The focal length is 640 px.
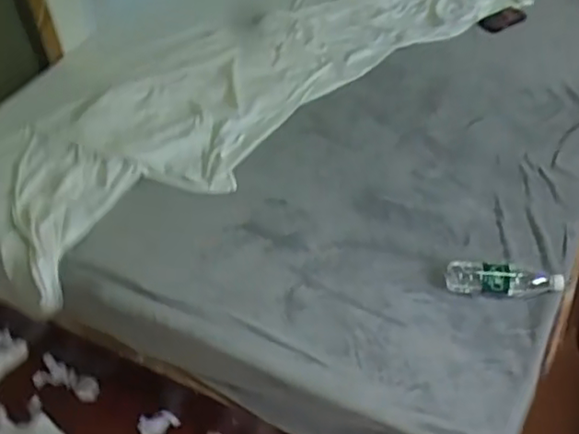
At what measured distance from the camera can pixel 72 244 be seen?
4.664 ft

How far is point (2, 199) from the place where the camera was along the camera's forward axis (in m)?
1.482

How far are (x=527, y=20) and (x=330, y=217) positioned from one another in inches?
46.52

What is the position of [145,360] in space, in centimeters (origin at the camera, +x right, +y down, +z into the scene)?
(-30.9, 31.1, 139.6)

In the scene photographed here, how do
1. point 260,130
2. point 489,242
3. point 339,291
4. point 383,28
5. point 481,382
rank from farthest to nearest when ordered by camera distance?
point 383,28 → point 260,130 → point 489,242 → point 339,291 → point 481,382

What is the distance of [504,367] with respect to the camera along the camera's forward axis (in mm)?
1179

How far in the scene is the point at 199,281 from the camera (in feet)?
4.305

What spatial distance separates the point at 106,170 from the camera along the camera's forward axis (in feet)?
4.840

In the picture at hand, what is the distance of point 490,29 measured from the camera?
6.894 feet

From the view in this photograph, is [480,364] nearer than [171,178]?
Yes

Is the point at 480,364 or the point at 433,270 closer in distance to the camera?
the point at 480,364

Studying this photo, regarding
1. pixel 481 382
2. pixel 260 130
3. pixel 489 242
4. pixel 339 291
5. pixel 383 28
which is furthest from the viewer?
pixel 383 28

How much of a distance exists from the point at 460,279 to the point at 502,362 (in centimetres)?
19.6

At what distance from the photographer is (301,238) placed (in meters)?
1.423

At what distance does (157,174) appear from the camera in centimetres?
150.8

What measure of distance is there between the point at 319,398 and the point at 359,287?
0.246 m

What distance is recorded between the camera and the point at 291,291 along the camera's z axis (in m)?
1.273

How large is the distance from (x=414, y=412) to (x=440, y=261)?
0.359 meters

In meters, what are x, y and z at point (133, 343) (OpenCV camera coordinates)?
(-0.331, 0.268, 1.370)

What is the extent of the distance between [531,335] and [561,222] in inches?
16.52

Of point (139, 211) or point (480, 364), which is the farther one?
point (139, 211)

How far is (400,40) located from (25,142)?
3.760 ft

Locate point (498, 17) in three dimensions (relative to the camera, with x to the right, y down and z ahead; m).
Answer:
(0.710, -0.677, 2.144)
